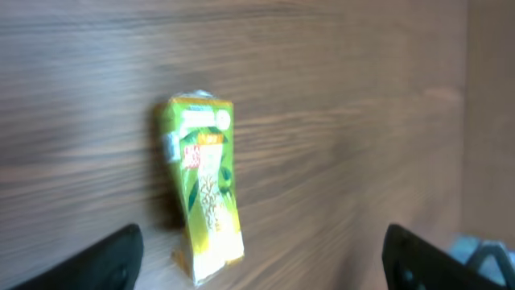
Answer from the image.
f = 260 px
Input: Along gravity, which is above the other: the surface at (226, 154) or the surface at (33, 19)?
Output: The surface at (226, 154).
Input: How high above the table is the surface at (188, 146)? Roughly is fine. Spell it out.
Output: Five centimetres.
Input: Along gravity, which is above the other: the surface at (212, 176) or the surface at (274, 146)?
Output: The surface at (212, 176).
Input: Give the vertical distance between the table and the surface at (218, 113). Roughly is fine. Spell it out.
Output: Four centimetres.
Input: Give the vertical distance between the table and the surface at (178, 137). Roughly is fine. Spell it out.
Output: Five centimetres.
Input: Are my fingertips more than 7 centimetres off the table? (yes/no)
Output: Yes.
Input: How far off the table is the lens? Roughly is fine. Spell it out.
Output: Twenty-three centimetres.
